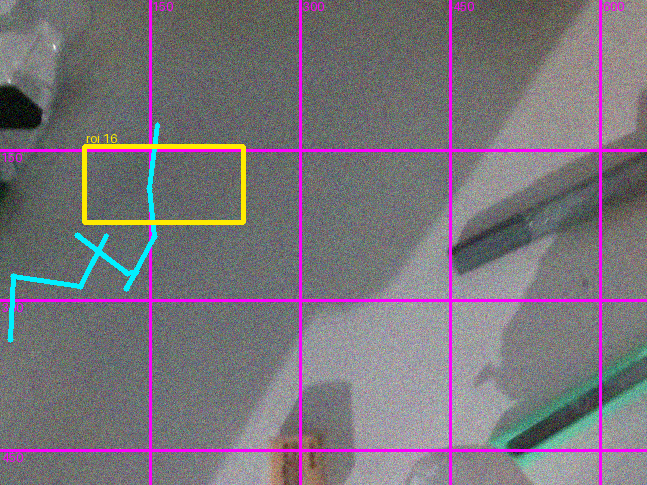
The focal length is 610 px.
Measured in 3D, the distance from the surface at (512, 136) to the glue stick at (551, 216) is 44 millimeters.
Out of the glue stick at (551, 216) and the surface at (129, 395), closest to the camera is the glue stick at (551, 216).
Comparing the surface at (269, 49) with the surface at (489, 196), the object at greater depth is the surface at (269, 49).
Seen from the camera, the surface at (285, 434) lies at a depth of 270 millimeters.
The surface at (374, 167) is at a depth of 288 millimeters.
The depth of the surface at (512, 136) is 275 millimeters.
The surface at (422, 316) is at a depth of 268 millimeters.
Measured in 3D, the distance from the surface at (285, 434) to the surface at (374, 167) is 128 millimeters.
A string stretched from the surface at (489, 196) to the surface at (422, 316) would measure 61 millimeters.
